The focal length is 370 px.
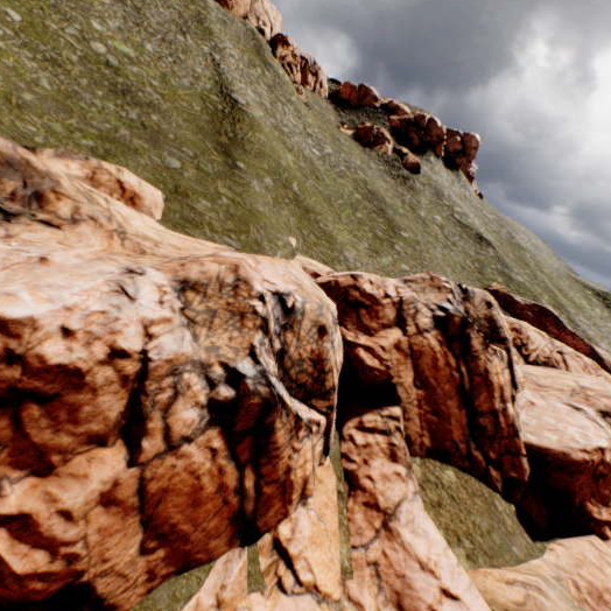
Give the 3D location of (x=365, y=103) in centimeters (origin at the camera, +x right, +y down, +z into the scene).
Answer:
(1080, -3695, 6934)

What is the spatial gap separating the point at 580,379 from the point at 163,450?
3514 centimetres

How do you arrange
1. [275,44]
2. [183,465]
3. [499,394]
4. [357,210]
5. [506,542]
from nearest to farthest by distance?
[183,465], [506,542], [499,394], [357,210], [275,44]

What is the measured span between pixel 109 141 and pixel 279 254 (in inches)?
536

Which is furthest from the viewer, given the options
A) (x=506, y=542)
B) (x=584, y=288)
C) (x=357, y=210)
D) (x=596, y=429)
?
(x=584, y=288)

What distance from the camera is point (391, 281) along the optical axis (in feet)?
80.2

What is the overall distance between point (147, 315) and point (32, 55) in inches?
1033

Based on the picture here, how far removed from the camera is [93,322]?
918 centimetres

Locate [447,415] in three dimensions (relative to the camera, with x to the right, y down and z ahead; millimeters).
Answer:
(8046, 6311, 21819)

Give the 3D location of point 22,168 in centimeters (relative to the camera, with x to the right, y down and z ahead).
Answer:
(-1215, -588, 1536)

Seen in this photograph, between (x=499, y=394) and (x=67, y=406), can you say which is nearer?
(x=67, y=406)

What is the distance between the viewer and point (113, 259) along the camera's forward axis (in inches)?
538

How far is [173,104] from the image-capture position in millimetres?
31497

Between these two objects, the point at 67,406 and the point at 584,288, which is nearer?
the point at 67,406

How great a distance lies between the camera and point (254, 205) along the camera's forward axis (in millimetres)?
29056

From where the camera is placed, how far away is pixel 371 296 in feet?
73.9

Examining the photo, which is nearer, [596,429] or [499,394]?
[499,394]

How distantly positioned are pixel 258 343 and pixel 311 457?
5661mm

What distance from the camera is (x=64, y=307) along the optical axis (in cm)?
870

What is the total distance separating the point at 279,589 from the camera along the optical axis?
1260 centimetres

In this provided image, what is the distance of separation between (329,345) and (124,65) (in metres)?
30.6

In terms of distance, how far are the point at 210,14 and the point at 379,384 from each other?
5258cm

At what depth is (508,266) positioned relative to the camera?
5680 centimetres
